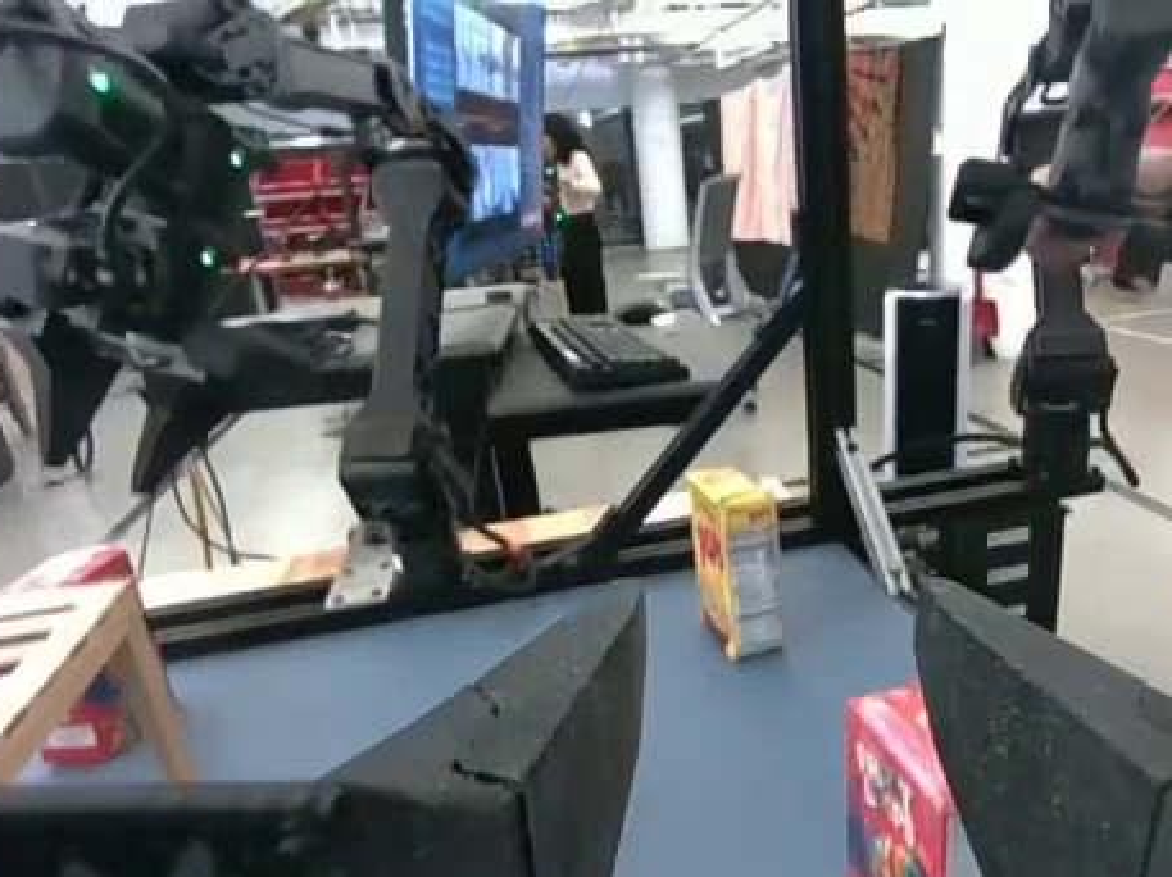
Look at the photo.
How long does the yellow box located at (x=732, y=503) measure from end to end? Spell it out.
Thirteen centimetres

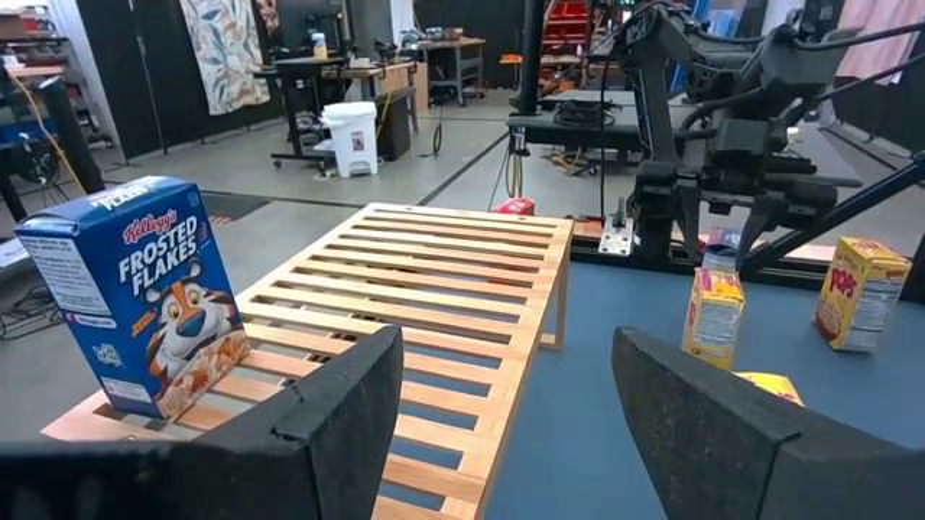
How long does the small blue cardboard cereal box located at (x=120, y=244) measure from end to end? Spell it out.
Twelve centimetres

